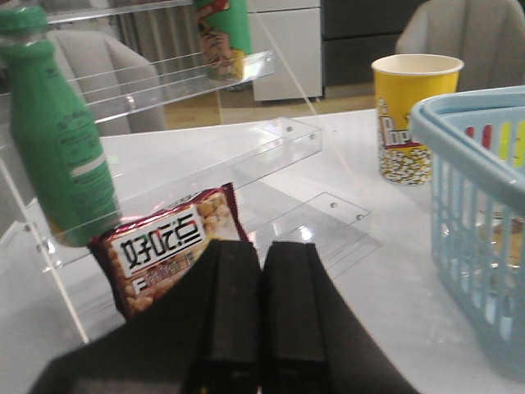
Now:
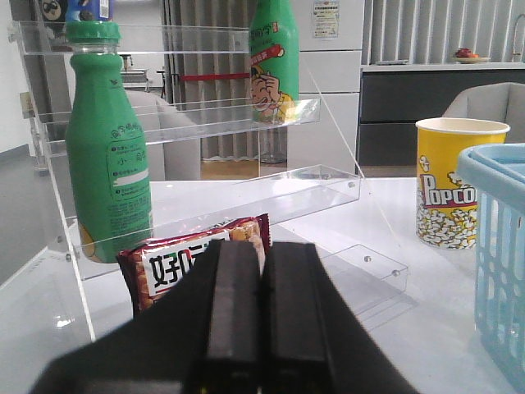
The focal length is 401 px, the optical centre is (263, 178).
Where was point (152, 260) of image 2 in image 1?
[123, 245]
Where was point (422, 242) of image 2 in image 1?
[384, 180]
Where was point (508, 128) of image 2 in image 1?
[461, 64]
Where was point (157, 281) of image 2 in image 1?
[132, 263]
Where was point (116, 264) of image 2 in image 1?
[88, 249]
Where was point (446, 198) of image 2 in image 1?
[404, 138]
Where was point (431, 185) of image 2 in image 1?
[389, 127]
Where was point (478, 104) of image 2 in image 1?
[438, 17]
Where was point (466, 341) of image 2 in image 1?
[423, 276]
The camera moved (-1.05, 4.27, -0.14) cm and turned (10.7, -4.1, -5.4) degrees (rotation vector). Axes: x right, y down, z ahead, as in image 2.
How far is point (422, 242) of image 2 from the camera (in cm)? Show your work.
Same point in image 1: (384, 180)
Lens distortion: small
Without the rotation = (384, 180) rotated by (-10.7, 4.1, 5.4) degrees = (415, 270)
Parallax in y = 270 - 242 = 28 px
Pixels from centre = 270 - 178 = 92 px
Depth = (focal length * move down - pixels from centre * move ahead) / parallax = (401 * 4.27 - 92 * (-0.14)) / 28 = (1712.27 - (-12.88)) / 28 = 1725.15 / 28 = 61.6 cm
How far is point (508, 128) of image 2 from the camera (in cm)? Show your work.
Same point in image 1: (461, 64)
Lens distortion: small
Without the rotation = (461, 64) rotated by (-10.7, 4.1, 5.4) degrees = (498, 159)
Parallax in y = 159 - 128 = 31 px
Pixels from centre = 159 - 178 = -19 px
Depth = (focal length * move down - pixels from centre * move ahead) / parallax = (401 * 4.27 - (-19) * (-0.14)) / 31 = (1712.27 - 2.66) / 31 = 1709.61 / 31 = 55.1 cm
